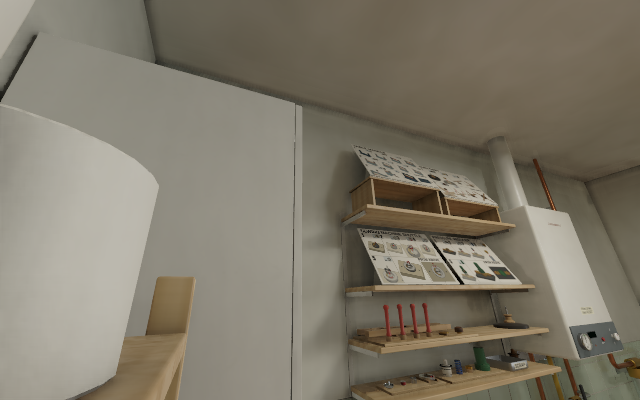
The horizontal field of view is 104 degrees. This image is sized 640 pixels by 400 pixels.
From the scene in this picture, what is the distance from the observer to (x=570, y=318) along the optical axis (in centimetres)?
119.4

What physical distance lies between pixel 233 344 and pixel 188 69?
4.131ft

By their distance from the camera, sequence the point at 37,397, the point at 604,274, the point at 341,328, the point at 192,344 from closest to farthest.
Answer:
the point at 37,397 → the point at 192,344 → the point at 341,328 → the point at 604,274

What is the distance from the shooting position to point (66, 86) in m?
0.435

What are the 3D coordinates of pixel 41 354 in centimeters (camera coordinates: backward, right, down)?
(-8.1, -9.0, 5.0)

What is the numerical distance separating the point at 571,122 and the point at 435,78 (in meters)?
1.119

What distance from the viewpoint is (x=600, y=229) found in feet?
7.615

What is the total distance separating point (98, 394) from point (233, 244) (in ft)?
1.201

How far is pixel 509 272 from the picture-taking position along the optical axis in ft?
4.357

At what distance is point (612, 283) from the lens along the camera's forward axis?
81.39 inches

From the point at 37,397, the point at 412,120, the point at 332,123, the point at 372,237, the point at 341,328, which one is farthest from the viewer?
the point at 412,120

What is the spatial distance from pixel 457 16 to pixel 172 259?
50.49 inches

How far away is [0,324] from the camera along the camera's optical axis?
0.074 meters

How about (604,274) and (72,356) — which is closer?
(72,356)

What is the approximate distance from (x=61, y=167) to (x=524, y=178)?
269.9 centimetres

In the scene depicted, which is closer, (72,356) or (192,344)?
(72,356)

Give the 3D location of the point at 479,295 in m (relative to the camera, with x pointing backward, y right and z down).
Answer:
(-1.429, 0.912, 0.546)

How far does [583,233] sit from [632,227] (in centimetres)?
47.9

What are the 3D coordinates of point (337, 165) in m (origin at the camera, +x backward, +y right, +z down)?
(-1.347, 0.094, -0.186)

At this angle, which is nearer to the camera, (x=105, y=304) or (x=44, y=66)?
(x=105, y=304)

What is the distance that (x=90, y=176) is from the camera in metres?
0.101

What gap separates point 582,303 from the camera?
127.5 centimetres

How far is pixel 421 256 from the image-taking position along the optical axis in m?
1.178
